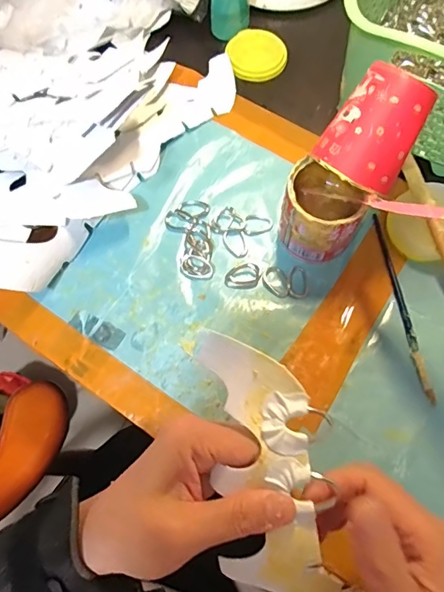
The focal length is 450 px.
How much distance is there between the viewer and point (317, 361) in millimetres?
366

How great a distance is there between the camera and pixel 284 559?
0.223m

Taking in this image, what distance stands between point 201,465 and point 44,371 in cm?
99.7

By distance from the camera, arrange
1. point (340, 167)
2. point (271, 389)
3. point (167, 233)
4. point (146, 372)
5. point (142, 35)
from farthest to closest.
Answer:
point (142, 35), point (167, 233), point (146, 372), point (340, 167), point (271, 389)

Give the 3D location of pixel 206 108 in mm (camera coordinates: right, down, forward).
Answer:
(-16, -187, 445)

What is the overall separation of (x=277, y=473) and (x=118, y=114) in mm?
295

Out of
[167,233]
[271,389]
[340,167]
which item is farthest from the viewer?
[167,233]

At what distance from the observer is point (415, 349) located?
0.363 meters

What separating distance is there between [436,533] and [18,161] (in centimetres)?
41.6

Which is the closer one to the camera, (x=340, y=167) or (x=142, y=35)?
(x=340, y=167)

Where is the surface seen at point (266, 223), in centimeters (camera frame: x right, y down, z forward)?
(4.1, -6.7, 41.1)

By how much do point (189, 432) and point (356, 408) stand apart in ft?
0.572

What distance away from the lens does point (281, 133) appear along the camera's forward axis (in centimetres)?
44.5

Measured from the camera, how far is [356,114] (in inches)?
12.03

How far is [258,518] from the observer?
21.7 cm

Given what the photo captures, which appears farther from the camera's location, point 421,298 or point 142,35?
point 142,35

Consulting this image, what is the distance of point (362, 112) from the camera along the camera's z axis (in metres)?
0.304

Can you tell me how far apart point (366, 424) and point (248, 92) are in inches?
13.16

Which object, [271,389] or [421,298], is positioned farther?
[421,298]

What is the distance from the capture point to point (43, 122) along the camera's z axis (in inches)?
15.12

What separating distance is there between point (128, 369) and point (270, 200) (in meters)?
0.200

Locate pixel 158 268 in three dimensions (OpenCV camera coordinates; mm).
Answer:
(-57, -24, 397)

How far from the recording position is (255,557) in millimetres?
225
